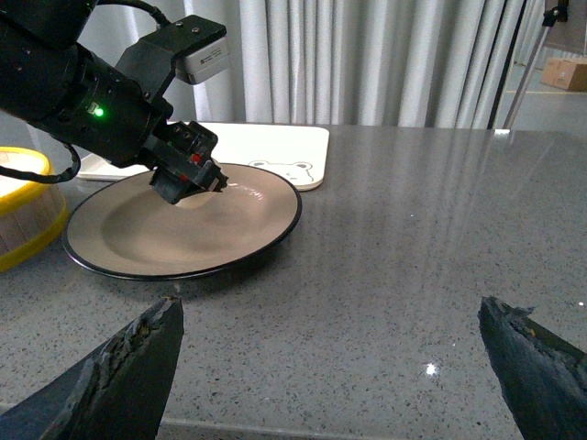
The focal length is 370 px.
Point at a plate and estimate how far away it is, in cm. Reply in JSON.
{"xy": [138, 238], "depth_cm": 36.1}
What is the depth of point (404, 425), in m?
0.22
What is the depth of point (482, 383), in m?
0.24
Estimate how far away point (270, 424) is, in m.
0.22
